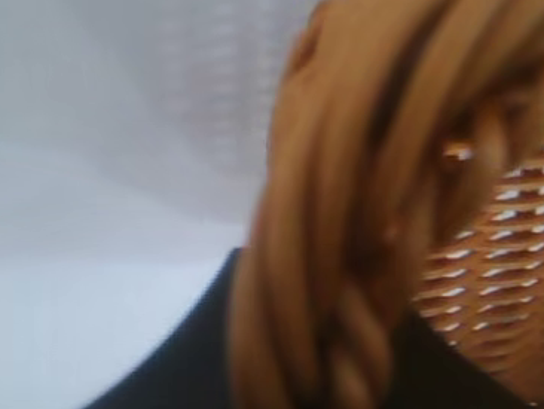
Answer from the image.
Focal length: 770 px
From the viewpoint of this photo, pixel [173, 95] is 20.1 centimetres away.
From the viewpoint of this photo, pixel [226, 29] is 19.6 centimetres away.
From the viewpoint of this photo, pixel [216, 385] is 8.0 centimetres away.
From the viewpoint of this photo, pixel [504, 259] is 17.6 centimetres away.
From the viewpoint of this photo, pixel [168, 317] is 23.5 centimetres away.
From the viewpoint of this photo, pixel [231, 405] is 7.6 centimetres away.
